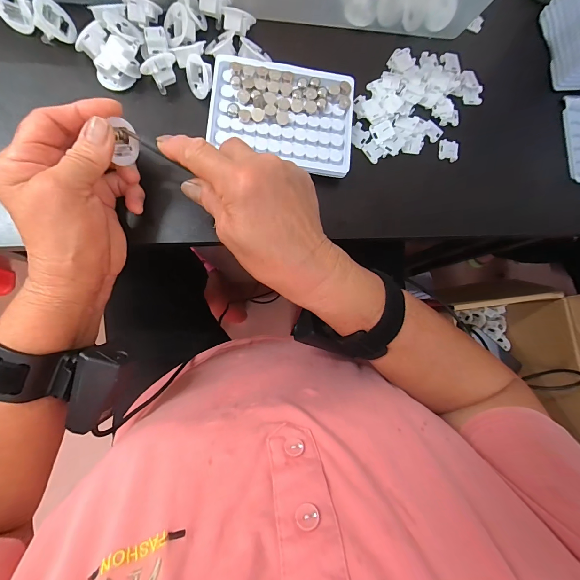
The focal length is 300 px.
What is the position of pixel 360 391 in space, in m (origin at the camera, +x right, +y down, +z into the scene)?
(0.058, 0.084, 0.249)

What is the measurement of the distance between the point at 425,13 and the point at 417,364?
35.9 centimetres

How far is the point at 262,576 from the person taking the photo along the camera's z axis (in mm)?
143

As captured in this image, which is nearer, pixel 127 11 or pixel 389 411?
pixel 389 411

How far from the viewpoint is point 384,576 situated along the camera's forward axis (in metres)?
0.144

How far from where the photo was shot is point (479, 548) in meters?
0.151

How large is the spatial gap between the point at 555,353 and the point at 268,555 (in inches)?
28.89

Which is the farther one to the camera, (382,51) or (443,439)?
(382,51)

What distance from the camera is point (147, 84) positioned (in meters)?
0.283

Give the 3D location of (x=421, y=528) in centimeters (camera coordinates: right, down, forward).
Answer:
(7.0, 12.6, 16.0)

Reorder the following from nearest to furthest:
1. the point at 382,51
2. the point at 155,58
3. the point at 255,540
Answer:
the point at 255,540 → the point at 155,58 → the point at 382,51

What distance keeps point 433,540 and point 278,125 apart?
31.5 centimetres

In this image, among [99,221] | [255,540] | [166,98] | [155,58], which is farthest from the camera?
[166,98]

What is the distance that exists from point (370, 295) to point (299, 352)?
14.8 cm

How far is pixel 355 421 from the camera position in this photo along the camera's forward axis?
0.214 meters

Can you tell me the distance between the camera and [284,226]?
0.199m

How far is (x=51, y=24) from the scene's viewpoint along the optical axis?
0.261 metres

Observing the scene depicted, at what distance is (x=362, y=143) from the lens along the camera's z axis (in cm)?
30.1

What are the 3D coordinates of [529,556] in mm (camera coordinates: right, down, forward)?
(119, 132, 150)

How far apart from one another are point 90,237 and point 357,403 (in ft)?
0.737

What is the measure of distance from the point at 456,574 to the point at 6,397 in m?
0.281

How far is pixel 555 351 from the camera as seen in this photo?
24.39 inches
